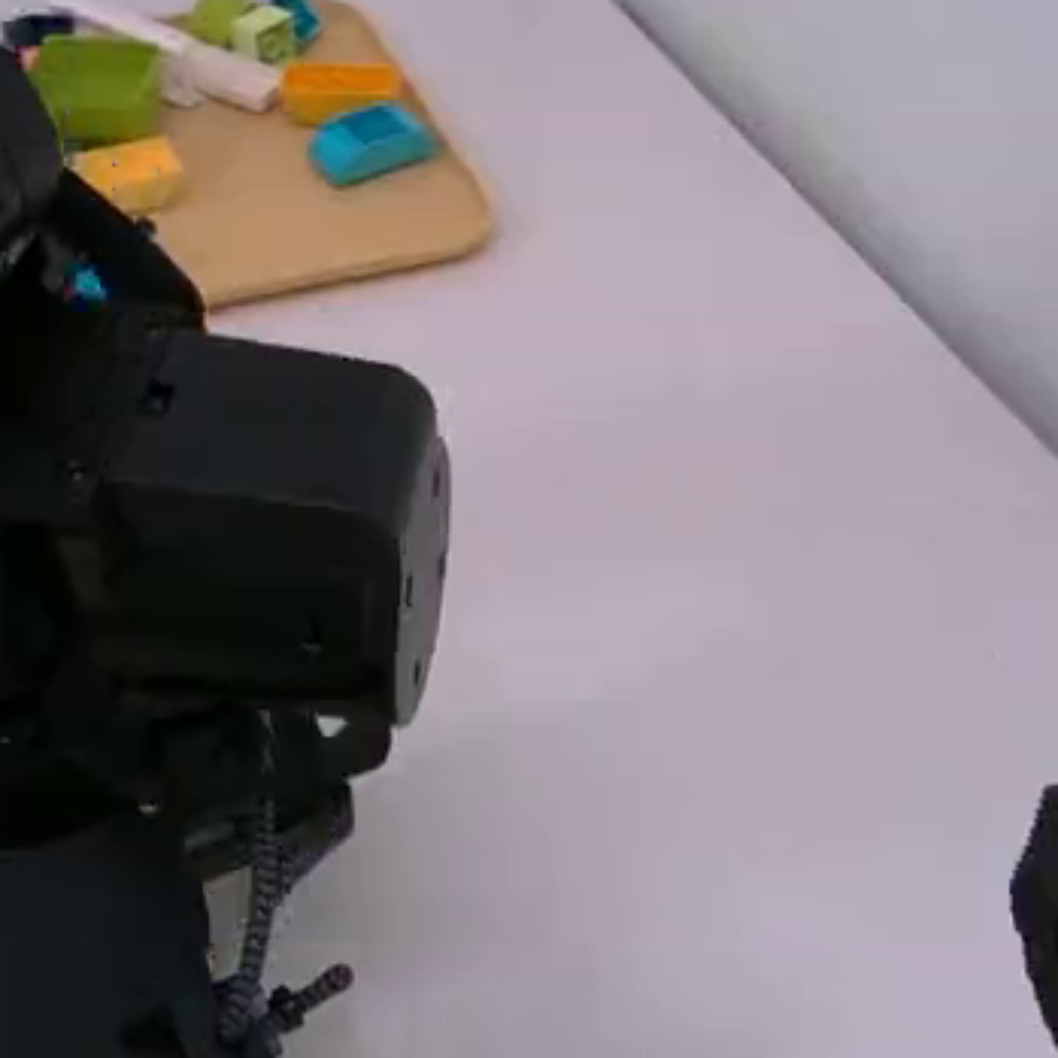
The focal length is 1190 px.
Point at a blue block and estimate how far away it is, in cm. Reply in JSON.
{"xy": [380, 137], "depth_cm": 63.4}
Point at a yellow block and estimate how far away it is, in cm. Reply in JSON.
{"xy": [137, 174], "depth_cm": 59.6}
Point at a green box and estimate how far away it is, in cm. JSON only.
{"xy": [98, 83], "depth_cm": 63.8}
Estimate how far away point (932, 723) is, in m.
0.436
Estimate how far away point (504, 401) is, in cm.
53.7
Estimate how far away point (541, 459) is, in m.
0.513
